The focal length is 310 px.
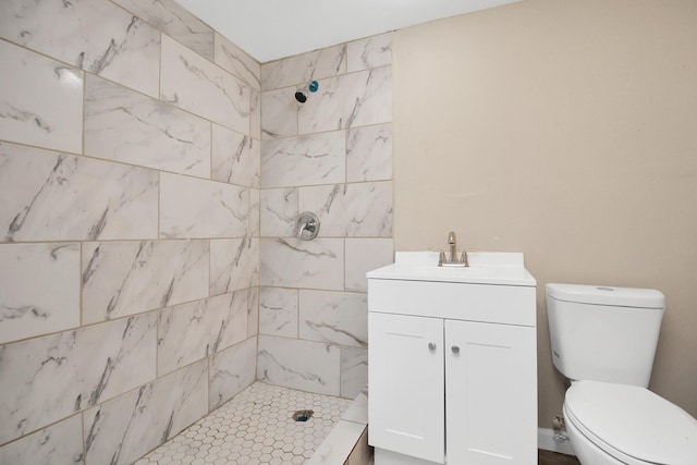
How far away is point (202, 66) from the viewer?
5.65 ft

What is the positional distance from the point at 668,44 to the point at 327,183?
68.6 inches

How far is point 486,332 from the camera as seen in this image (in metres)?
1.20

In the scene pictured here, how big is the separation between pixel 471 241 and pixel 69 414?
73.6 inches

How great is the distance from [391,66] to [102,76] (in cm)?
142

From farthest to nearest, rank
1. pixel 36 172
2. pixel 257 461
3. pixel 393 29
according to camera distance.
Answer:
pixel 393 29, pixel 257 461, pixel 36 172

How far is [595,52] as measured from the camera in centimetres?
148

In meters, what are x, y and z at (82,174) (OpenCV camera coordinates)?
(-1.02, -0.22, 1.20)

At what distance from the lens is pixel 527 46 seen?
1586 mm

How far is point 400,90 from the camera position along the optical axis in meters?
1.82

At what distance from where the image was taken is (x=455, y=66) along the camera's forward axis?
1.71 m

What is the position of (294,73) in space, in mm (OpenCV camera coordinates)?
(-360, -1061, 2084)

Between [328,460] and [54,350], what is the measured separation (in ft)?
3.62

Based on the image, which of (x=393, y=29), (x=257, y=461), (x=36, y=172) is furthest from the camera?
(x=393, y=29)

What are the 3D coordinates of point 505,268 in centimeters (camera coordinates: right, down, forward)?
(80, 18, 158)

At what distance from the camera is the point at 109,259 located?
4.21ft

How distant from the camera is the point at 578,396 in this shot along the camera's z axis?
1.16 m

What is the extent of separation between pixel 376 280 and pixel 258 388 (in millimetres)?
1281

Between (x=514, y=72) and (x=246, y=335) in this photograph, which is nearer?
(x=514, y=72)

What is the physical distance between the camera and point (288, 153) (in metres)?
2.09

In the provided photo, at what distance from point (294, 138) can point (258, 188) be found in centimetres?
42

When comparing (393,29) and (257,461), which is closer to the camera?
(257,461)
